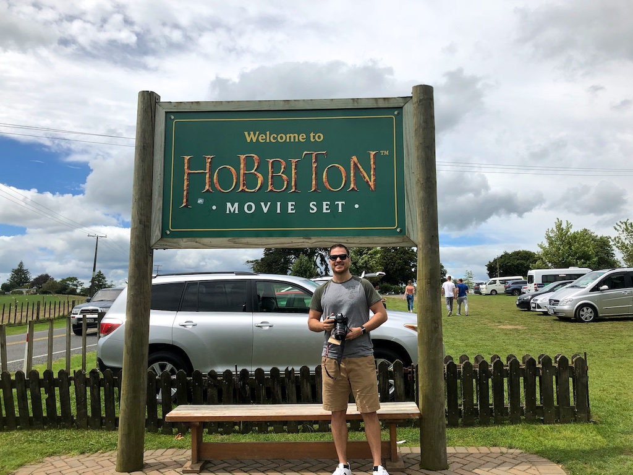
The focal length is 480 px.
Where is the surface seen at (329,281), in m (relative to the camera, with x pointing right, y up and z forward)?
(0.11, -0.36, 3.96)

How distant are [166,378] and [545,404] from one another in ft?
13.8

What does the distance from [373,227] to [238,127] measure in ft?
5.33

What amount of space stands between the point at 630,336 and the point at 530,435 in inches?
399

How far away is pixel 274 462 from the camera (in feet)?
14.0

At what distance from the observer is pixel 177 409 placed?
440 centimetres

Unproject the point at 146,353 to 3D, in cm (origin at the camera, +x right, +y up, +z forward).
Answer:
(-155, -106, 436)

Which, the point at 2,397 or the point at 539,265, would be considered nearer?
the point at 2,397

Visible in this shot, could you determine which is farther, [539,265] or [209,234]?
[539,265]

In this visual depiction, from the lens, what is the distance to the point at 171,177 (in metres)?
4.55

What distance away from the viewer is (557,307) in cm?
1745

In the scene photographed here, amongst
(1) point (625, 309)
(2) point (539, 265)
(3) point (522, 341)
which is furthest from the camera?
(2) point (539, 265)

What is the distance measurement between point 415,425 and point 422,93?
11.6 feet

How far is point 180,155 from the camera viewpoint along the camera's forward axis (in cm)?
458

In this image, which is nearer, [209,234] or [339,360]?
[339,360]

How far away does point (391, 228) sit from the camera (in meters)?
4.38

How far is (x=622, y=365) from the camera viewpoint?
348 inches

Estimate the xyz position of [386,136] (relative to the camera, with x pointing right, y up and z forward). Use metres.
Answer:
(0.66, 0.95, 4.49)

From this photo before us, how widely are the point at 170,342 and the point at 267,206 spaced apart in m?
2.67

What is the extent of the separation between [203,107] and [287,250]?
55.1 m

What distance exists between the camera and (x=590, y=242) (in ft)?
193

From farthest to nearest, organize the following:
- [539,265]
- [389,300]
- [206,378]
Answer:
[539,265], [389,300], [206,378]

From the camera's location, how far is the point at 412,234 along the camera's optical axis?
14.2ft
